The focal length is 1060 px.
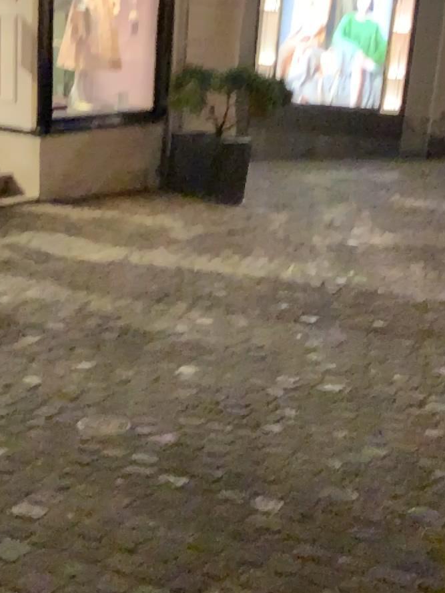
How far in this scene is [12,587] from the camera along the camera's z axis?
2.49m

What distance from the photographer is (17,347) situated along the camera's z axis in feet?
15.3

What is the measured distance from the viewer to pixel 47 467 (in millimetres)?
3250

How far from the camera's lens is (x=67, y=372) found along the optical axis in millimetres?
4304

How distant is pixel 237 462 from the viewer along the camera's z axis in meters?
3.37
